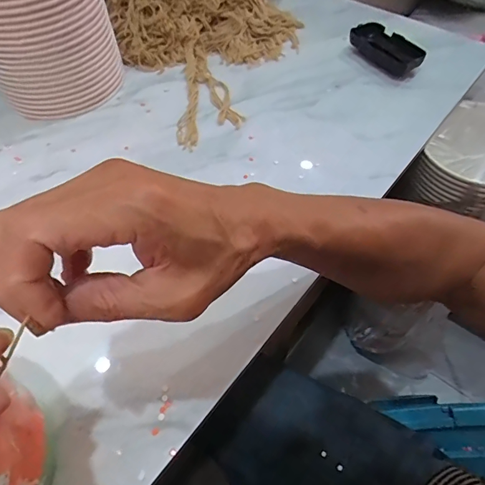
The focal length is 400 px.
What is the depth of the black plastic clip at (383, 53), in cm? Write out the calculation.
Edge pixels: (352, 27), (417, 67)
Physical span: about 11.2 cm
Span in pixels = sqrt((417 - 352)^2 + (67 - 27)^2) = 76 px
Depth = focal length * physical span / span in pixels = 400 * 11.2 / 76 = 58.9 cm
